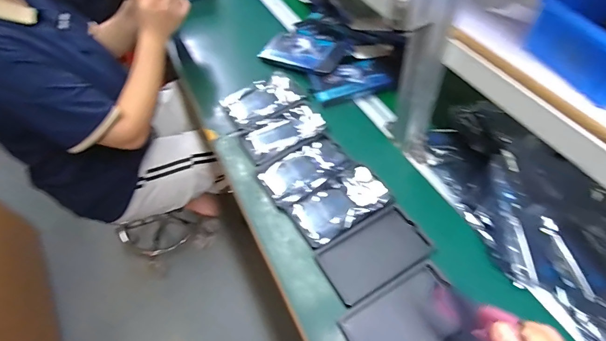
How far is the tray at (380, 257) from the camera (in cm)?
50.7
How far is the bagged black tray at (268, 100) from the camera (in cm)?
70.4
